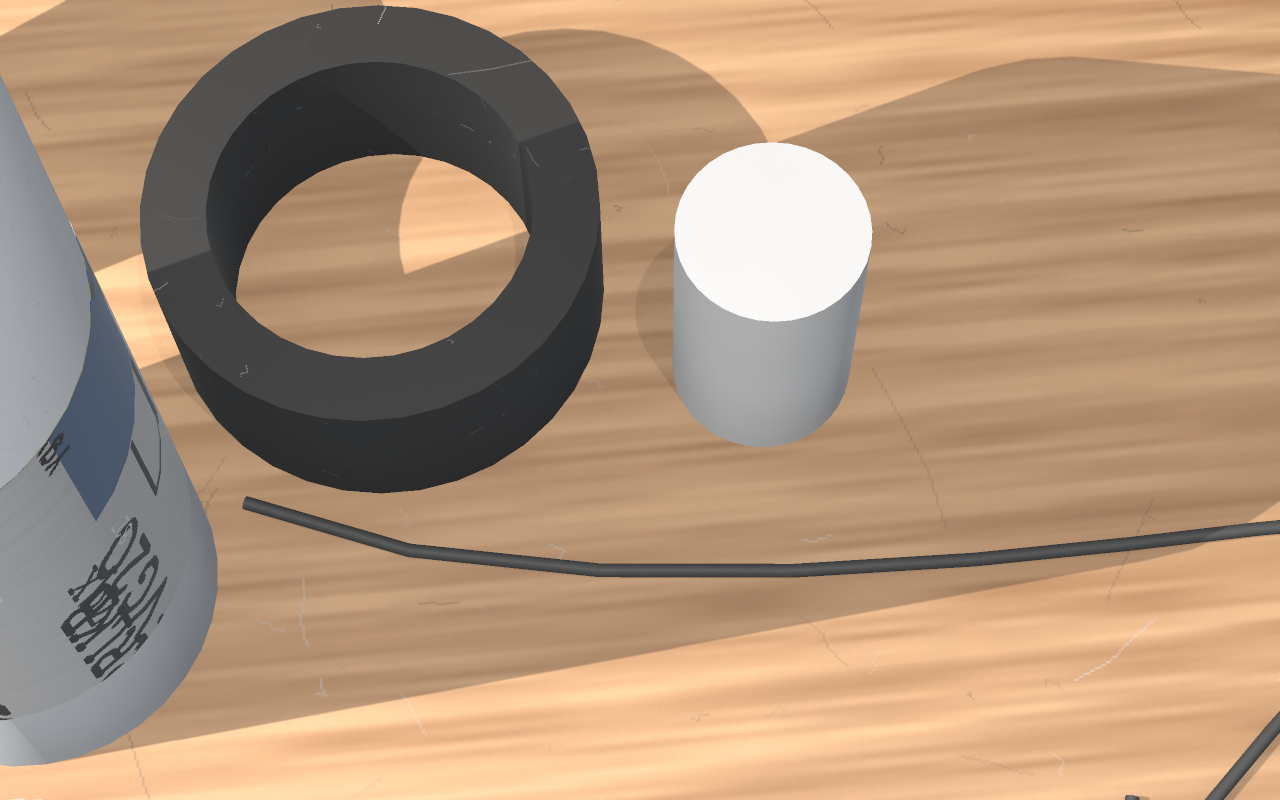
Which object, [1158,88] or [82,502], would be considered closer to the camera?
[82,502]

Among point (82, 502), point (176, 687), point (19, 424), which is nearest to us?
point (19, 424)

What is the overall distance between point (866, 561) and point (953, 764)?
0.171 ft

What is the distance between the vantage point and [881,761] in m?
0.624

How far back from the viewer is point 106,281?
2.200 ft

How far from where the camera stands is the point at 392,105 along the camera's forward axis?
658 millimetres

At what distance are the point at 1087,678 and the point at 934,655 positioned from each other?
0.118ft

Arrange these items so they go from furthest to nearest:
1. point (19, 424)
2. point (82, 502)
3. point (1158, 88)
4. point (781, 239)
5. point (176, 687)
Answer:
point (1158, 88)
point (176, 687)
point (781, 239)
point (82, 502)
point (19, 424)

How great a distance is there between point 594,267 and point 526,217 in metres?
0.045

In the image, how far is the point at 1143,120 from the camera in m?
0.685

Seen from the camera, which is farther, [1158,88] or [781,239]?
[1158,88]

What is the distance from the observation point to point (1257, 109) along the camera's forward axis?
0.686 metres

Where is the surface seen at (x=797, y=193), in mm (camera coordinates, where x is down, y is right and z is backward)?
(-45, 35, -593)

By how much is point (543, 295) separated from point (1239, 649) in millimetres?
183

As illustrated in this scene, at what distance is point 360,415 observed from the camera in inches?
23.82

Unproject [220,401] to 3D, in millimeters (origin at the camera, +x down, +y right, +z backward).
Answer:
(0, -98, -632)

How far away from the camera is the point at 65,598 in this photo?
0.542m

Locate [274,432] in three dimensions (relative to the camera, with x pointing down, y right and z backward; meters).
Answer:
(0.008, -0.085, -0.626)

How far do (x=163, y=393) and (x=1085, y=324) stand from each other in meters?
0.227

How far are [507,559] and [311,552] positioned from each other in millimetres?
47

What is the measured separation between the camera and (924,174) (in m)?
0.680

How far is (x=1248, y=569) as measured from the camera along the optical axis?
2.102 feet
